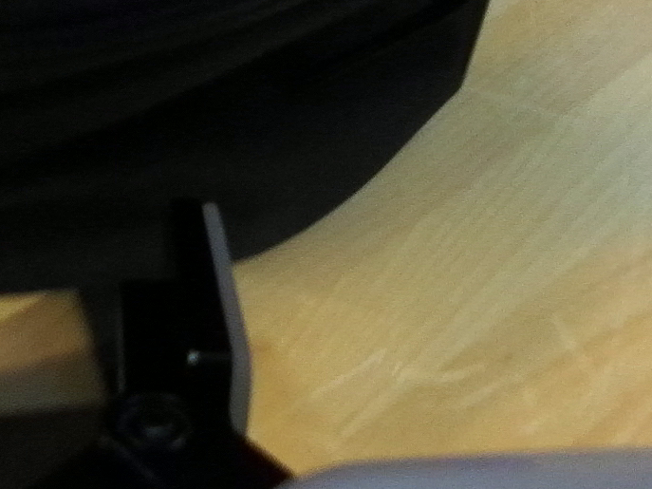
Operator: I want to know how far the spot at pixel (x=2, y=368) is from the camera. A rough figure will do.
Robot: around 8 inches
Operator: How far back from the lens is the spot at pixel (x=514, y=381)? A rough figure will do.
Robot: around 9 inches
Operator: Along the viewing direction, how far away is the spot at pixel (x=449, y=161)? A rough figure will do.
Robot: around 10 inches
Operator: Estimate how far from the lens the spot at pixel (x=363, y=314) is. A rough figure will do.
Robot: around 9 inches
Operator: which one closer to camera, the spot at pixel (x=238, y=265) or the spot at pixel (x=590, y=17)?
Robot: the spot at pixel (x=238, y=265)
